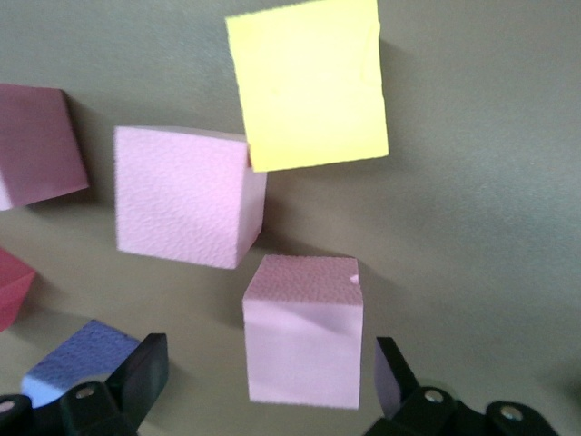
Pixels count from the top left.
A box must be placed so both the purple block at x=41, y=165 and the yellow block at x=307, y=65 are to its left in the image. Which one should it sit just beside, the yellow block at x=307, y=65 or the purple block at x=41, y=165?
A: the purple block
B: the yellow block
B
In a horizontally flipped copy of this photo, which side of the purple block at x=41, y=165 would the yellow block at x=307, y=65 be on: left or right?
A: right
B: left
B
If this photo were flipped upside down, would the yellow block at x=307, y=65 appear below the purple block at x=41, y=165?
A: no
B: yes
B
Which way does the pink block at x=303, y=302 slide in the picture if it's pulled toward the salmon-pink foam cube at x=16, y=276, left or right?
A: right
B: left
B
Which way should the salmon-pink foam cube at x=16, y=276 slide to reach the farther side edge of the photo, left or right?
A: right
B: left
A
